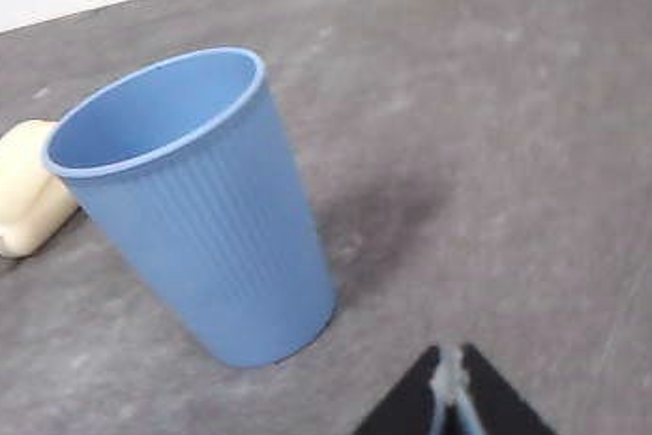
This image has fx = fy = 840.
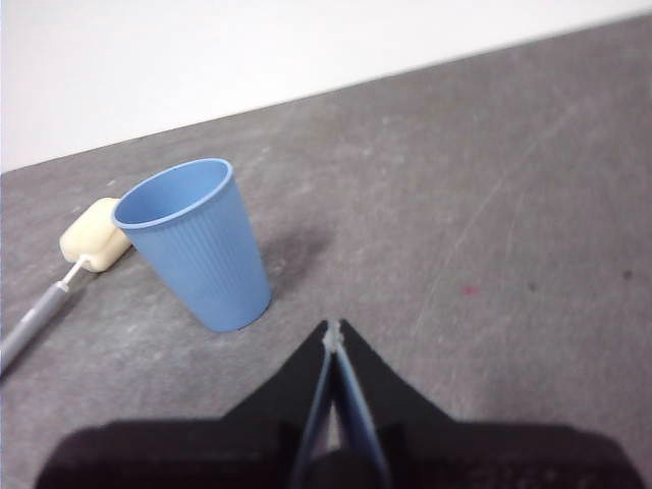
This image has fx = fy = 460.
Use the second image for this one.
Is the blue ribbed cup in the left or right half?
Left.
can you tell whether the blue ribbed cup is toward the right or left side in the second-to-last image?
Left.
